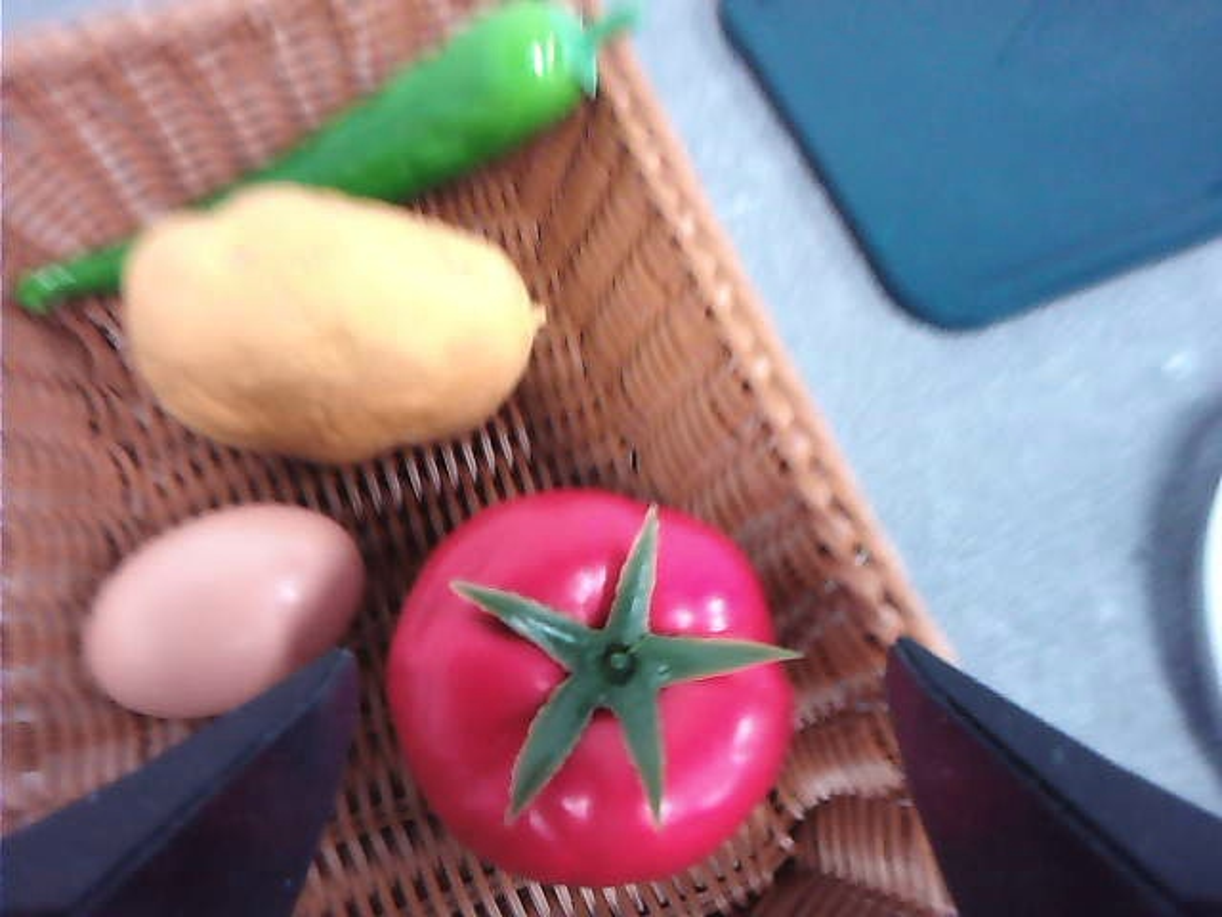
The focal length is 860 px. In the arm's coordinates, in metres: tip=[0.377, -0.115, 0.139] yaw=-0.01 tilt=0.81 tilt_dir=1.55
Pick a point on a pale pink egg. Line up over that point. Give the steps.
Pale pink egg: at (220, 608)
Going straight down, the gripper lands at: (631, 707)
Gap right in the image ≈ -0.087 m
Gap up in the image ≈ 0.027 m
Image right, in the arm's axes = (cos(yaw), sin(yaw)) = (cos(-0.01), sin(-0.01)) = (1.000, -0.010)
Image up, in the arm's axes = (-sin(yaw), cos(yaw)) = (0.010, 1.000)
Move = gap right · image right + gap up · image up = -0.087 · (1.000, -0.010) + 0.027 · (0.010, 1.000) = (-0.087, 0.028) m
Target = tip + move = (0.377, -0.115) + (-0.087, 0.028) = (0.290, -0.087) m
Length of the move = √((-0.087)² + 0.028²) = 0.091 m
Already lined up (within 0.02 m)? 0.091 ≥ 0.02, so no
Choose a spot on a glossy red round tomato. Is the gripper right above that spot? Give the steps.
Glossy red round tomato: at (594, 688)
Going straight down, the gripper lands at: (631, 707)
Gap right in the image ≈ -0.006 m
Gap up in the image ≈ 0.004 m
Image right, in the arm's axes = (cos(yaw), sin(yaw)) = (cos(-0.01), sin(-0.01)) = (1.000, -0.010)
Image up, in the arm's axes = (-sin(yaw), cos(yaw)) = (0.010, 1.000)
Move = gap right · image right + gap up · image up = -0.006 · (1.000, -0.010) + 0.004 · (0.010, 1.000) = (-0.006, 0.004) m
Target = tip + move = (0.377, -0.115) + (-0.006, 0.004) = (0.371, -0.111) m
Length of the move = √((-0.006)² + 0.004²) = 0.007 m
Lined up (within 0.02 m)? 0.007 < 0.02, so yes
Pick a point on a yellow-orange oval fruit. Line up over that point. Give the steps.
Yellow-orange oval fruit: at (323, 319)
Going straight down, the gripper lands at: (631, 707)
Gap right in the image ≈ -0.067 m
Gap up in the image ≈ 0.085 m
Image right, in the arm's axes = (cos(yaw), sin(yaw)) = (cos(-0.01), sin(-0.01)) = (1.000, -0.010)
Image up, in the arm's axes = (-sin(yaw), cos(yaw)) = (0.010, 1.000)
Move = gap right · image right + gap up · image up = -0.067 · (1.000, -0.010) + 0.085 · (0.010, 1.000) = (-0.066, 0.086) m
Target = tip + move = (0.377, -0.115) + (-0.066, 0.086) = (0.311, -0.029) m
Length of the move = √((-0.066)² + 0.086²) = 0.108 m
Already lined up (within 0.02 m)? 0.108 ≥ 0.02, so no
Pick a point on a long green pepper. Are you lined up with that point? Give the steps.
Long green pepper: at (411, 125)
Going straight down, the gripper lands at: (631, 707)
Gap right in the image ≈ -0.056 m
Gap up in the image ≈ 0.151 m
Image right, in the arm's axes = (cos(yaw), sin(yaw)) = (cos(-0.01), sin(-0.01)) = (1.000, -0.010)
Image up, in the arm's axes = (-sin(yaw), cos(yaw)) = (0.010, 1.000)
Move = gap right · image right + gap up · image up = -0.056 · (1.000, -0.010) + 0.151 · (0.010, 1.000) = (-0.054, 0.152) m
Target = tip + move = (0.377, -0.115) + (-0.054, 0.152) = (0.323, 0.037) m
Length of the move = √((-0.054)² + 0.152²) = 0.161 m
Lined up (within 0.02 m)? 0.161 ≥ 0.02, so no
